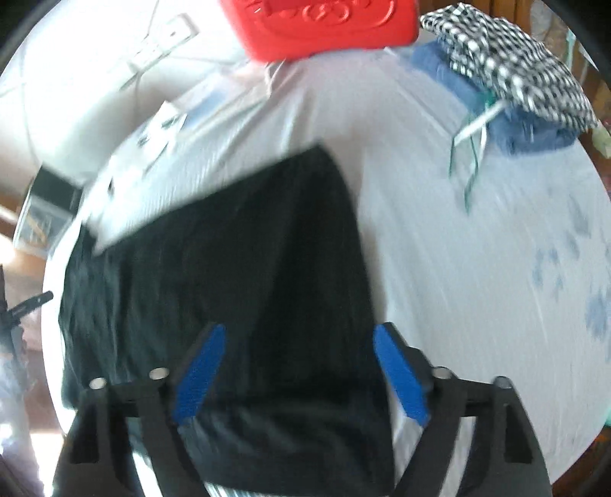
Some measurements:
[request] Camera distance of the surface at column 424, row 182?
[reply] 7.2 inches, roughly.
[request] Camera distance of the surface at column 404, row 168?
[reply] 7.6 inches, roughly.
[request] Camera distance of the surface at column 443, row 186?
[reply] 7.0 inches, roughly.
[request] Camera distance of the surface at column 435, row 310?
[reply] 6.1 inches, roughly.
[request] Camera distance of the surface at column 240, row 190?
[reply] 9.2 inches, roughly.
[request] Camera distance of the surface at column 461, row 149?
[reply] 7.0 inches, roughly.
